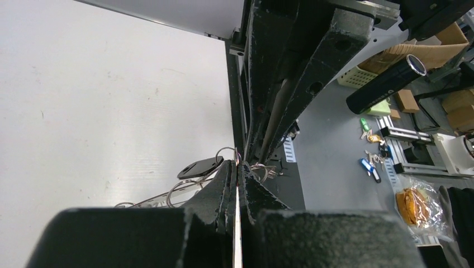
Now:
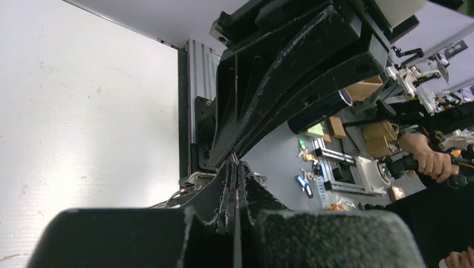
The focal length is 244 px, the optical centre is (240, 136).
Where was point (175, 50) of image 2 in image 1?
[222, 42]
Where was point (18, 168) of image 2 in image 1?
[101, 167]
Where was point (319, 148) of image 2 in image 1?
[386, 128]
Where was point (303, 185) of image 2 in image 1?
[369, 169]
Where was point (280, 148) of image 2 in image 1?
[340, 131]
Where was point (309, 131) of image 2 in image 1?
[373, 109]
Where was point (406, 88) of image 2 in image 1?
out of view
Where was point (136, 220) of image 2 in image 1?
on the gripper
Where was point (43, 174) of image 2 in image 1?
[120, 171]
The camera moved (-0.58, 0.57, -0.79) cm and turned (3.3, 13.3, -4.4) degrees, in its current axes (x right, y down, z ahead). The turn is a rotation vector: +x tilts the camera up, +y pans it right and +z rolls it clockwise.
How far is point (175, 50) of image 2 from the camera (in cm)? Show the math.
In image 1: (222, 42)
Lens distortion: small
Corrected for the turn = (222, 42) rotated by (-3.3, -13.3, 4.4) degrees = (171, 51)
Parallax in x = 171 - 175 = -4 px, too small to triangulate
Depth by eye ≈ 65.8 cm
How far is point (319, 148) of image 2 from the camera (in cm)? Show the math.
In image 1: (386, 128)
Lens distortion: small
Corrected for the turn = (386, 128) rotated by (-3.3, -13.3, 4.4) degrees = (317, 150)
Parallax in x = 317 - 319 = -2 px, too small to triangulate
Depth by eye ≈ 88.7 cm
